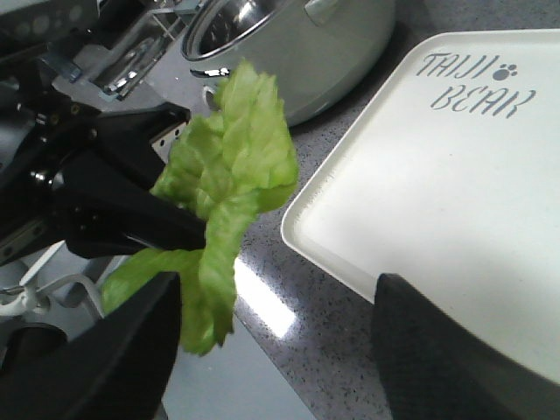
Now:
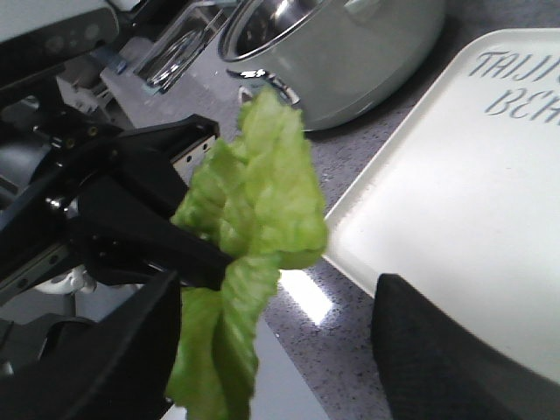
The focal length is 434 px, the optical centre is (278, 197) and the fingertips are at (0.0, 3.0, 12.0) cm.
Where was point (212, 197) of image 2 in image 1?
[189, 168]
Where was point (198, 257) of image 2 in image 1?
[176, 223]
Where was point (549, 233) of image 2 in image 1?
[486, 208]
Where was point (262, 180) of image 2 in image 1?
[239, 142]
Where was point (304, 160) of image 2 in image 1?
[278, 117]
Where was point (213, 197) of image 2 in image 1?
[191, 168]
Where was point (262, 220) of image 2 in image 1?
[238, 178]
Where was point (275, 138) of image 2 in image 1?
[252, 102]
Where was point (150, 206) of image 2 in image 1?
[131, 179]
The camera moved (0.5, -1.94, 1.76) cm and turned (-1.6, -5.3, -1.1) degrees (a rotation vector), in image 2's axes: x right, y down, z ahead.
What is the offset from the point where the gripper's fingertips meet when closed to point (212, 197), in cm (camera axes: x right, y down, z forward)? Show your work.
Same point in image 1: (189, 168)
Lens distortion: small
With the camera's turn undone = (189, 168) rotated by (1.6, 5.3, 1.1) degrees = (231, 155)
Parallax in y = 155 - 197 = -42 px
Pixels from centre = 155 - 197 = -42 px
Depth = (focal length * move down - pixels from centre * move ahead) / parallax = (434 * (-1.94) - (-42) * 1.76) / (-42) = (-841.96 - (-73.92)) / (-42) = -768.04 / (-42) = 18.3 cm
Right of the camera = (x - centre x) * depth / focal length = (212 - 278) * 18.3 / 434 = -2.8 cm
Down from the camera = (y - centre y) * depth / focal length = (197 - 197) * 18.3 / 434 = 0.0 cm
From the fingertips = (right, down, depth) - fingertips = (-2.8, 0.0, 18.3) - (0.0, 3.0, 12.0) = (-2.8, -3.0, 6.3) cm
Is that point where the fingertips would close? no
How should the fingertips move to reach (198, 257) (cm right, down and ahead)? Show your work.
Same point in image 1: (176, 223)
Lens distortion: small
With the camera's turn undone = (176, 223) rotated by (1.6, 5.3, 1.1) degrees = (217, 209)
Parallax in y = 209 - 257 = -48 px
Pixels from centre = 209 - 197 = 12 px
Depth = (focal length * move down - pixels from centre * move ahead) / parallax = (434 * (-1.94) - 12 * 1.76) / (-48) = (-841.96 - 21.12) / (-48) = -863.08 / (-48) = 18.0 cm
Right of the camera = (x - centre x) * depth / focal length = (198 - 278) * 18.0 / 434 = -3.3 cm
Down from the camera = (y - centre y) * depth / focal length = (257 - 197) * 18.0 / 434 = 2.5 cm
From the fingertips = (right, down, depth) - fingertips = (-3.3, 2.5, 18.0) - (0.0, 3.0, 12.0) = (-3.3, -0.5, 6.0) cm
Is that point where the fingertips would close? no
